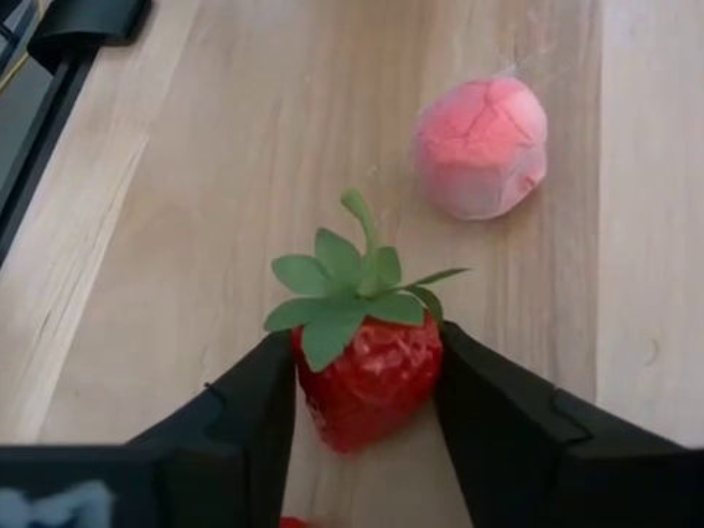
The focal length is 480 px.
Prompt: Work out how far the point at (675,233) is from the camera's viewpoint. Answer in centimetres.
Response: approx. 9.2 cm

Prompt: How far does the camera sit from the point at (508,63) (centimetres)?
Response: approx. 11.1 cm

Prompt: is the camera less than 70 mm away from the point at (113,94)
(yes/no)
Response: no

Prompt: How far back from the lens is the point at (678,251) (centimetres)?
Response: approx. 9.1 cm

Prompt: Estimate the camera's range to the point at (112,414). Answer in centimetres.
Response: approx. 10.4 cm

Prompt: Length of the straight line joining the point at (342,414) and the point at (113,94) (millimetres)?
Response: approx. 116 mm

